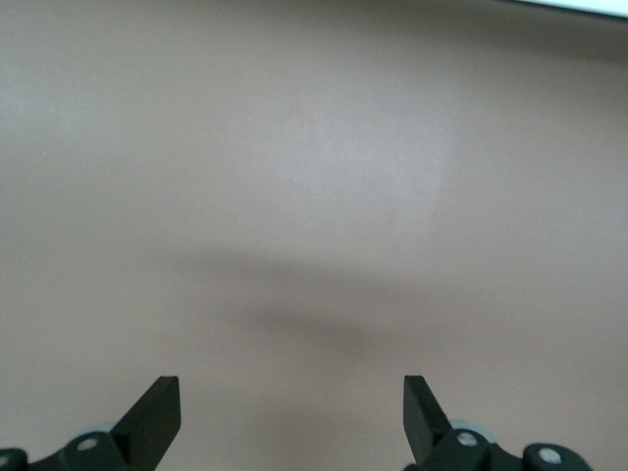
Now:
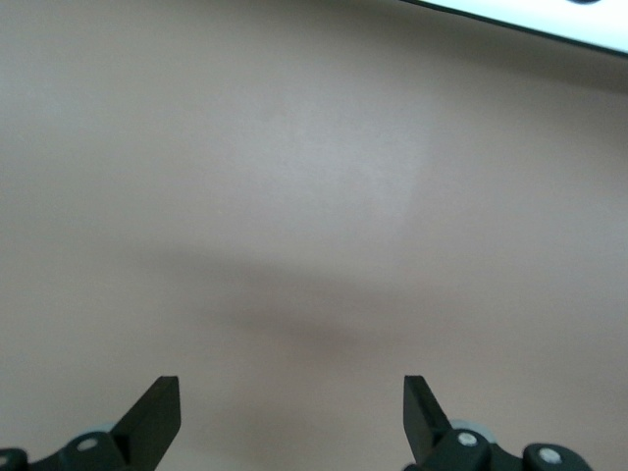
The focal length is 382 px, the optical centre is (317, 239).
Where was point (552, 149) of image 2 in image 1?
[592, 136]
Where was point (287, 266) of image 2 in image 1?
[310, 272]
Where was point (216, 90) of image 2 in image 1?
[231, 95]
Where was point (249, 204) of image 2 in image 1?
[269, 210]
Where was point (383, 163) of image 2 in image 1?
[407, 160]
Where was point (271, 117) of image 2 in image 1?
[288, 119]
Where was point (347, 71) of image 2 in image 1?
[365, 66]
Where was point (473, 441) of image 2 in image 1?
on the gripper
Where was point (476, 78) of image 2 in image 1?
[504, 65]
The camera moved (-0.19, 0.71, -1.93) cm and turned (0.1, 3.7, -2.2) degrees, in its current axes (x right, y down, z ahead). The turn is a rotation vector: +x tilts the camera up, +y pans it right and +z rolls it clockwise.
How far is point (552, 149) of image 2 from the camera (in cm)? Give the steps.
In image 1: (592, 136)
Lens distortion: small
With the camera's turn undone = (592, 136) rotated by (-0.1, -3.7, 2.2) degrees = (560, 151)
Parallax in x = 560 - 552 = 8 px, too small to triangulate
Estimated depth ~ 52.7 cm
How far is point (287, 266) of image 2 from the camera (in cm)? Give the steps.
In image 1: (310, 272)
Lens distortion: small
With the camera's turn undone = (310, 272) rotated by (-0.1, -3.7, 2.2) degrees = (284, 272)
Parallax in y = 272 - 266 = 6 px, too small to triangulate
Estimated depth ~ 54.7 cm
